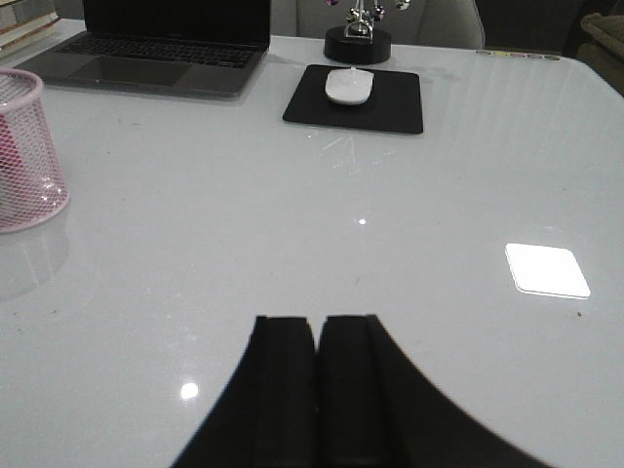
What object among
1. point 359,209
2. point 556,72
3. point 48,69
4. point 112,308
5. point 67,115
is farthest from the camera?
point 556,72

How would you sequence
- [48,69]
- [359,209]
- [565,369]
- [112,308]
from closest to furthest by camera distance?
1. [565,369]
2. [112,308]
3. [359,209]
4. [48,69]

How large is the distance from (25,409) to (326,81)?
0.53 m

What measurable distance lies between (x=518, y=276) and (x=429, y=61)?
497 millimetres

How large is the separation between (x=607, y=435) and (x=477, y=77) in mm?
564

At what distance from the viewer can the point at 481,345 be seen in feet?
1.00

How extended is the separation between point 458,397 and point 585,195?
281mm

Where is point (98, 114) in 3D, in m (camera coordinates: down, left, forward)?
(-0.123, 0.239, 0.550)

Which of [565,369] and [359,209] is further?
[359,209]

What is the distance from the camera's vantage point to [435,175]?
0.47 metres

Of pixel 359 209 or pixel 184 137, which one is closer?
pixel 359 209

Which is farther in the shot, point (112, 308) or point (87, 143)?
point (87, 143)

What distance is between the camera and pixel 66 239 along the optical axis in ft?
1.21

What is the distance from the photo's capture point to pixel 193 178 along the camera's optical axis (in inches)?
17.66

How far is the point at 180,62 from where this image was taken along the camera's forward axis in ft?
2.21

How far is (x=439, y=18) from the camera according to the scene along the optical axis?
886 millimetres

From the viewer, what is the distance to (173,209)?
0.41 metres

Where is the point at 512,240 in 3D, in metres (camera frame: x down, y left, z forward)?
(0.014, -0.166, 0.393)

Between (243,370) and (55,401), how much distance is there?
220 millimetres

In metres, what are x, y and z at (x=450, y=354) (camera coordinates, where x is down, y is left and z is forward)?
(0.081, -0.087, 0.297)

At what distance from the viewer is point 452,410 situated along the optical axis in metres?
0.08

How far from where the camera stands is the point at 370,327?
109 millimetres

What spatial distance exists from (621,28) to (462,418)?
5.341 ft
